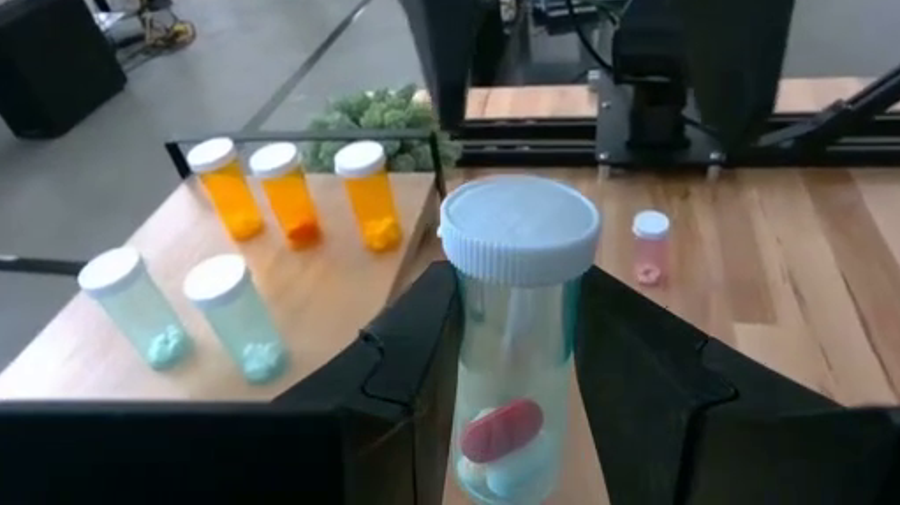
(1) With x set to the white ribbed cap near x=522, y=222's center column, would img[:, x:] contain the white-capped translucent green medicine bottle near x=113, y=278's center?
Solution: No
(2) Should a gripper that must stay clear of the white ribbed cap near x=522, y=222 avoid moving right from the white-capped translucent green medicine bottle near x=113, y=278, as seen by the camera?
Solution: Yes
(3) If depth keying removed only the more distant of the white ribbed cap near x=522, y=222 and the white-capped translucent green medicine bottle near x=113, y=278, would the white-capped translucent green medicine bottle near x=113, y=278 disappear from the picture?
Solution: Yes
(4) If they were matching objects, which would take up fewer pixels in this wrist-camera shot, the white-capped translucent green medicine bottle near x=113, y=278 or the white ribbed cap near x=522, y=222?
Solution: The white-capped translucent green medicine bottle
